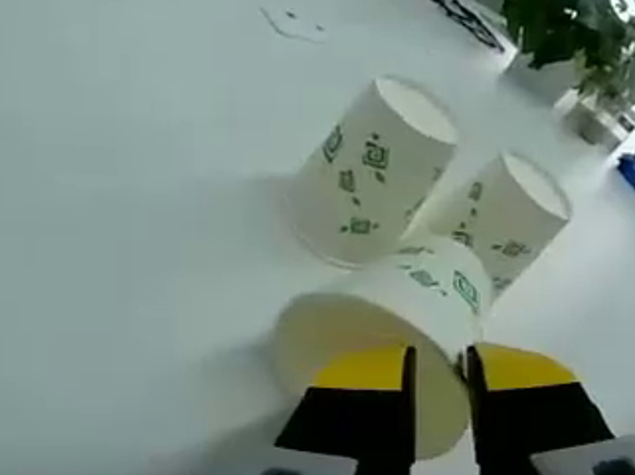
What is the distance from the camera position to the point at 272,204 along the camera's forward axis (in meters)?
0.227

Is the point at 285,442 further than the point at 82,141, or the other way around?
the point at 82,141

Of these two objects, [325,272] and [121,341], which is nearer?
[121,341]

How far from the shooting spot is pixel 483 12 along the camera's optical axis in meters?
1.177

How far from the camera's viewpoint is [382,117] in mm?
172

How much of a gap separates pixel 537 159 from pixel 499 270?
34.0 centimetres

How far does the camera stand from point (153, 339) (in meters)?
0.153

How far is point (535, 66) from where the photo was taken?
0.683 meters

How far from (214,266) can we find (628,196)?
0.718 m

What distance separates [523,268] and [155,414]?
0.628ft

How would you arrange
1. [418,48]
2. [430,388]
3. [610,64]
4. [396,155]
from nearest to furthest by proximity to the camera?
[430,388]
[396,155]
[418,48]
[610,64]

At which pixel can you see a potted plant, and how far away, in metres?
[568,22], 0.578 metres

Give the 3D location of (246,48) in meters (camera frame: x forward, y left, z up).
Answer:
(0.313, 0.064, 0.147)

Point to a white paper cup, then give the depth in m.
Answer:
(402, 315), 0.115 m

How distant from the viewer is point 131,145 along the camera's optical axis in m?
0.203

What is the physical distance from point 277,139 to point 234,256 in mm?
98

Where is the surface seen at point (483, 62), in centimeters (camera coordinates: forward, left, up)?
(67.7, -29.9, 32.1)

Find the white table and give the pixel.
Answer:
(72, 70)

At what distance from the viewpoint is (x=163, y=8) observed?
0.958 ft

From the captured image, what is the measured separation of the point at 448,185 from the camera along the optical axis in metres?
0.324
